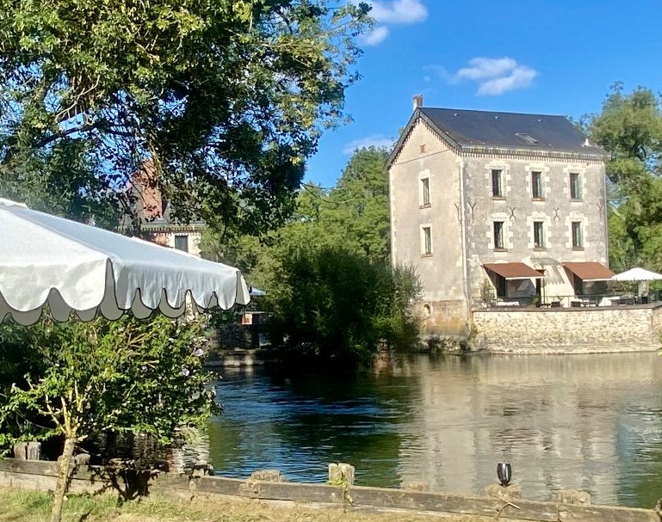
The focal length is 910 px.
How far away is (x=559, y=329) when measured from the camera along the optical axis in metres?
40.0

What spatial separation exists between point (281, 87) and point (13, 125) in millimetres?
3919

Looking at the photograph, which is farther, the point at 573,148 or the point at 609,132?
the point at 609,132

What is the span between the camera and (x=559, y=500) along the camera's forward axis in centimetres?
762

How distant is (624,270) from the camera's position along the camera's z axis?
2115 inches

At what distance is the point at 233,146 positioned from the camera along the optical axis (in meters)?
13.4

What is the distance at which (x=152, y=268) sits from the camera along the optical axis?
369 centimetres

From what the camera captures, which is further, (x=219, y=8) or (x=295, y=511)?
(x=219, y=8)

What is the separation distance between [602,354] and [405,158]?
15.0 m

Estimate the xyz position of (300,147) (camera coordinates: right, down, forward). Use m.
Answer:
(-0.49, -1.73, 13.89)

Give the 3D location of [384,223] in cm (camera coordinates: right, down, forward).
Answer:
(351, -253, 6174)

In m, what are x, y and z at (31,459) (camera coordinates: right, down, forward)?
(-3.16, 2.10, 9.31)

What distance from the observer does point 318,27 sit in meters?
13.5

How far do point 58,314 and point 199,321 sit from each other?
4.53 metres

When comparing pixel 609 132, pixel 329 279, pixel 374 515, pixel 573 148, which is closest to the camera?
pixel 374 515

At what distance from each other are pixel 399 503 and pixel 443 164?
3809 cm

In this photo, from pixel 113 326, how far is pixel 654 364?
2963 cm

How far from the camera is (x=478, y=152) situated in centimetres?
4453

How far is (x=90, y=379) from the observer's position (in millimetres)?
8222

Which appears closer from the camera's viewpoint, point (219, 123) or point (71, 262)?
point (71, 262)

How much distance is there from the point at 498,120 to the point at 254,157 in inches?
1432

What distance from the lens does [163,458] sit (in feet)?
38.7

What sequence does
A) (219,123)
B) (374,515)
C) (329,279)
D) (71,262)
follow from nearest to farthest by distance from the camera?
(71,262) < (374,515) < (219,123) < (329,279)
